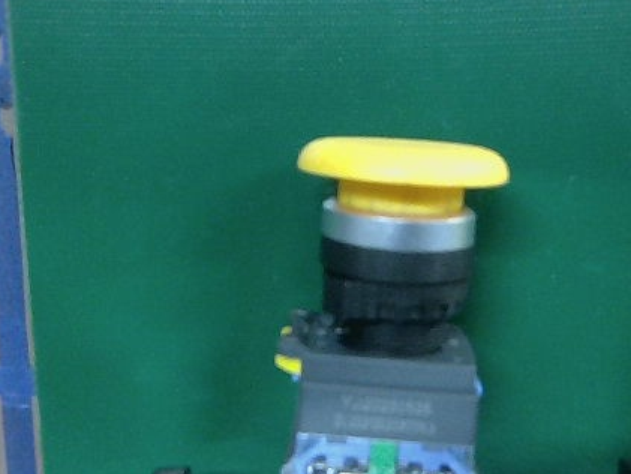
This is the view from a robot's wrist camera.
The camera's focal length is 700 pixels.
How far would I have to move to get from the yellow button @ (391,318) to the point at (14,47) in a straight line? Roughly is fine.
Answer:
Approx. 9 centimetres.
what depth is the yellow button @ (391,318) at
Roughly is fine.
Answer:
Approx. 12 centimetres.
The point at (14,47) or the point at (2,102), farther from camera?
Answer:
The point at (2,102).
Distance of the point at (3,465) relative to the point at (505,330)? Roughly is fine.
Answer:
Approx. 18 centimetres.
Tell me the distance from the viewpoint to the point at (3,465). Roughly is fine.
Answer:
Approx. 24 centimetres.
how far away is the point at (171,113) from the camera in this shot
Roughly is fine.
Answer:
Approx. 14 centimetres.
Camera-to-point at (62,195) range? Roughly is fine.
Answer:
Approx. 15 centimetres.
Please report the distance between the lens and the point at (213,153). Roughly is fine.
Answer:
Approx. 14 centimetres.
